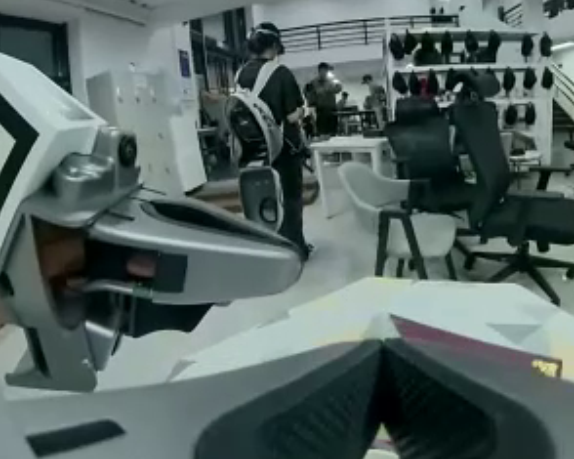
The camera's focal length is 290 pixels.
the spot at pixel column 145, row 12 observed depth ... 356 cm.
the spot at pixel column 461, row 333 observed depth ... 34 cm.
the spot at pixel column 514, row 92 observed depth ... 247 cm.
